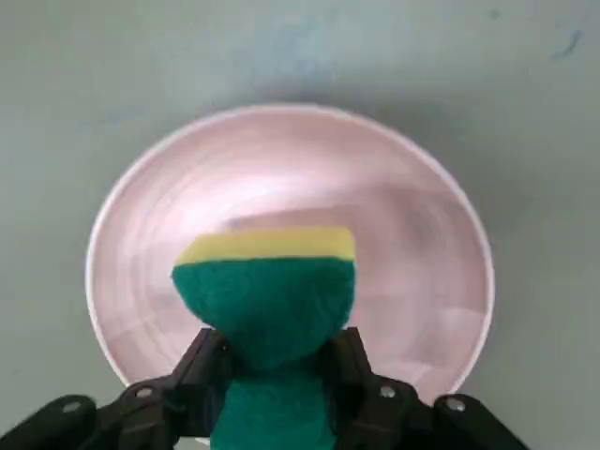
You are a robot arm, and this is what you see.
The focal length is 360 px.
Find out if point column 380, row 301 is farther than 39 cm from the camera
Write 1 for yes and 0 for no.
0

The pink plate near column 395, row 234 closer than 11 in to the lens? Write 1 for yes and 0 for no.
1

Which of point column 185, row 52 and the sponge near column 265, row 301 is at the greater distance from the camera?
Point column 185, row 52.

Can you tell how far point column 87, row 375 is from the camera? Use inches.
About 9.0 in.

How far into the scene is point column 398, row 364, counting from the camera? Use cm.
About 20.5 cm.

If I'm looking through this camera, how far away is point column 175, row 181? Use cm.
About 17.4 cm.

